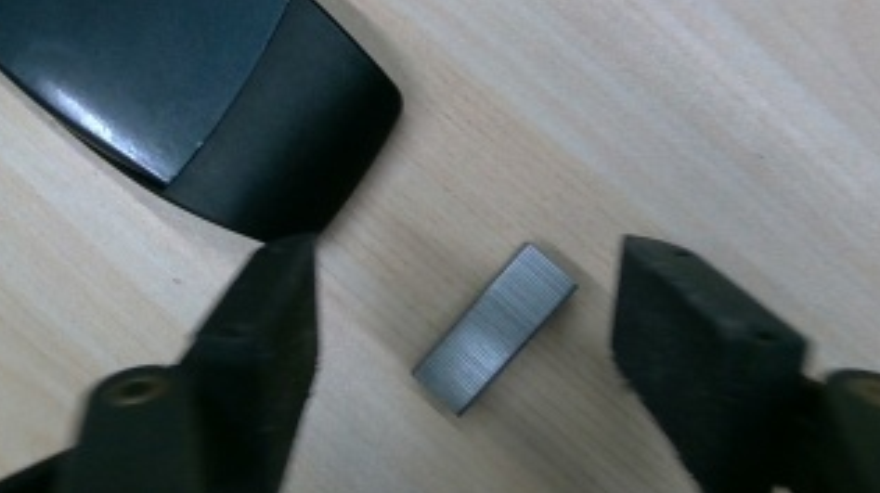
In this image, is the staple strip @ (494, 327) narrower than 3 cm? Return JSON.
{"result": true}
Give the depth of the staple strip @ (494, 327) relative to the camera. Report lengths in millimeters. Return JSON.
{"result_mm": 121}
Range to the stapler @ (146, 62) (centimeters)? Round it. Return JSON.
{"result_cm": 12}
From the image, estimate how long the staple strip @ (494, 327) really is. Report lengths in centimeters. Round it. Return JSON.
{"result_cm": 4}
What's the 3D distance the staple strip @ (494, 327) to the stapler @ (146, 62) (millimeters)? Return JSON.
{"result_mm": 85}
